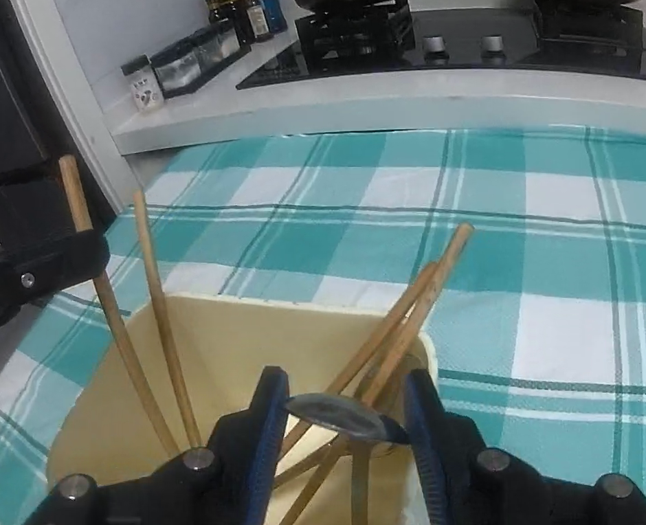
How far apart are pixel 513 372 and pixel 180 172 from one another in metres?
0.54

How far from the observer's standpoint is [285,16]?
38.84 inches

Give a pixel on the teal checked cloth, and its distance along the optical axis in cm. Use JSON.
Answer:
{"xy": [626, 341], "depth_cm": 24.4}

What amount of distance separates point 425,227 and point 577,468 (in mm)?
251

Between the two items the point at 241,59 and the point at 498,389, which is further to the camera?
the point at 241,59

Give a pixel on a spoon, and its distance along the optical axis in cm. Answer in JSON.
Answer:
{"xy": [337, 417], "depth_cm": 11.0}

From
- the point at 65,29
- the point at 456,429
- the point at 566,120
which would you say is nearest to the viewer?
the point at 456,429

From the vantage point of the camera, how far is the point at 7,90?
641 millimetres

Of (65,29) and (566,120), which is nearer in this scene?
(566,120)

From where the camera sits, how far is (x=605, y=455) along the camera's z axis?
19.6 cm

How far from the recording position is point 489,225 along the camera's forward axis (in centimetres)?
36.6

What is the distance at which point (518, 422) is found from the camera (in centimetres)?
23.4

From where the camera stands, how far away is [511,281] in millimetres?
314

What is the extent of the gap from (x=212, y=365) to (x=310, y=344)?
0.222ft

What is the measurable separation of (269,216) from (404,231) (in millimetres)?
156

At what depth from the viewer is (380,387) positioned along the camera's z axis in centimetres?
15.2

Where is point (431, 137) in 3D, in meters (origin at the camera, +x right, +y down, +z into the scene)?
(0.131, -0.153, 0.490)

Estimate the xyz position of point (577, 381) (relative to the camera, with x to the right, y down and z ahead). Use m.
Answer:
(0.170, 0.080, 0.239)

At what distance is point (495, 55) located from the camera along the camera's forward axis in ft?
1.72
